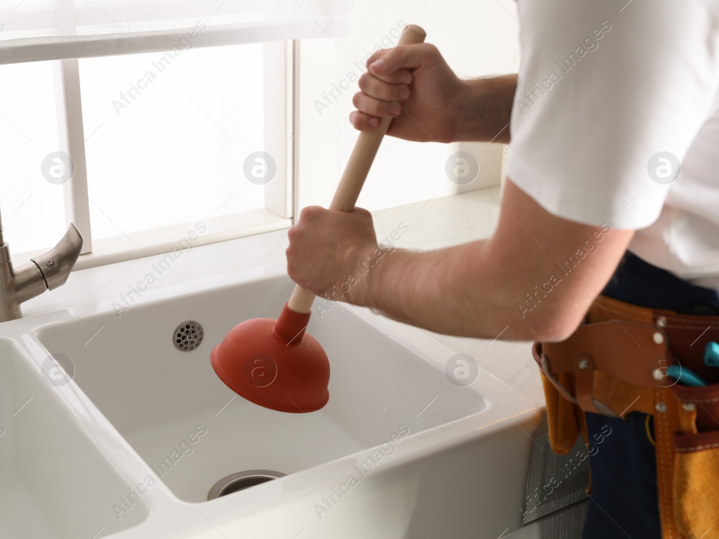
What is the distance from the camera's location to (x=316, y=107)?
135cm

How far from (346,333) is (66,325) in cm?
38

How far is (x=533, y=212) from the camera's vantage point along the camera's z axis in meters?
0.50

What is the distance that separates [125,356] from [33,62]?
1.43 feet

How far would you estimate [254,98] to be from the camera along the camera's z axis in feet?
4.77

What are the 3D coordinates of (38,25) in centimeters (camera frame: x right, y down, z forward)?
(-42, -32, 102)

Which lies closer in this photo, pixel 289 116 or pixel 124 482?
pixel 124 482

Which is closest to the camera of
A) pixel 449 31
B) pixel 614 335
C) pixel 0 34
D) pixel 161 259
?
pixel 614 335

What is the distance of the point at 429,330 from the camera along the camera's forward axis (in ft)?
2.04

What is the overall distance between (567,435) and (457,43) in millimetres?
921

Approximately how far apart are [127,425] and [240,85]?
67 centimetres

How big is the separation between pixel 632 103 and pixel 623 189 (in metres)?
0.05

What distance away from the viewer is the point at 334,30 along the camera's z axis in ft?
4.21

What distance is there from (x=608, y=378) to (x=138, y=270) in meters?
0.77

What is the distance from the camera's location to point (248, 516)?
68 centimetres

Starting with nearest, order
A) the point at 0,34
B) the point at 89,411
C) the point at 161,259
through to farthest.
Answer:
the point at 89,411 < the point at 0,34 < the point at 161,259

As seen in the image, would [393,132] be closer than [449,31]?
Yes

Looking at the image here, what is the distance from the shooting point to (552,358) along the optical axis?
737 mm

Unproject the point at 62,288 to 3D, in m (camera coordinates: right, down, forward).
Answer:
(-0.44, 0.03, 1.14)

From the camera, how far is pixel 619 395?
71 centimetres

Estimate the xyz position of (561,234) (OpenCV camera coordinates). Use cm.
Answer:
(13, -2, 49)

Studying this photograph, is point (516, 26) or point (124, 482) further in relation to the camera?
point (516, 26)

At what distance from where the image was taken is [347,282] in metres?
0.68
